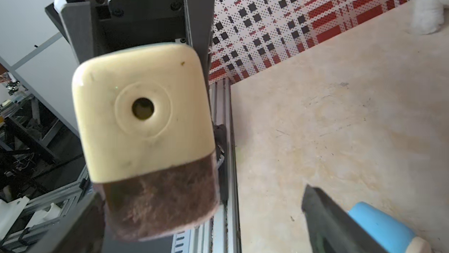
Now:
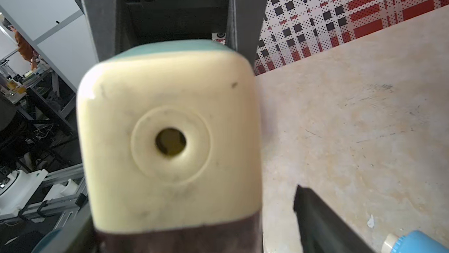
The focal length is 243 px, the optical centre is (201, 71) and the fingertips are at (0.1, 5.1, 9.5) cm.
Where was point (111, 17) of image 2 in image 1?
[88, 31]
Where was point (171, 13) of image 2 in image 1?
[137, 25]
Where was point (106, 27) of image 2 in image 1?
[85, 39]
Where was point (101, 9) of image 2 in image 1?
[79, 26]
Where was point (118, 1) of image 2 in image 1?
[92, 18]
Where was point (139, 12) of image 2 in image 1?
[111, 26]
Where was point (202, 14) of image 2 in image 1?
[165, 23]
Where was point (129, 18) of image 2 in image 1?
[102, 32]
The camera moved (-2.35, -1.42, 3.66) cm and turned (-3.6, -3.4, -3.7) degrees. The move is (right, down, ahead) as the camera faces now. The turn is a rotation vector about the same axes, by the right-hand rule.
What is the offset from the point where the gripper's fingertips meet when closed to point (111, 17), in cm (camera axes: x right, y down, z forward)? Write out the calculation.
Same point in image 1: (88, 31)
Lens distortion: small
Corrected for the turn = (88, 31) rotated by (3.6, 3.4, 3.7) degrees = (107, 10)
Disparity in y = 10 − 17 = -7 px, too small to triangulate
Depth by eye ≈ 12.6 cm
Right of the camera ≈ -4.7 cm
Down from the camera ≈ -2.6 cm
Offset = (right, down, depth) − fingertips = (-4.7, -2.6, 12.6) − (0.1, 5.1, 9.5) = (-4.8, -7.7, 3.1) cm
Between the fingers? no
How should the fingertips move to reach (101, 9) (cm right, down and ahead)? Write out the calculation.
Same point in image 1: (79, 26)
Lens distortion: small
Corrected for the turn = (79, 26) rotated by (3.6, 3.4, 3.7) degrees = (99, 4)
Disparity in y = 4 − 9 = -5 px, too small to triangulate
Depth by eye ≈ 12.6 cm
Right of the camera ≈ -5.2 cm
Down from the camera ≈ -3.0 cm
Offset = (right, down, depth) − fingertips = (-5.2, -3.0, 12.6) − (0.1, 5.1, 9.5) = (-5.3, -8.1, 3.1) cm
Between the fingers? no
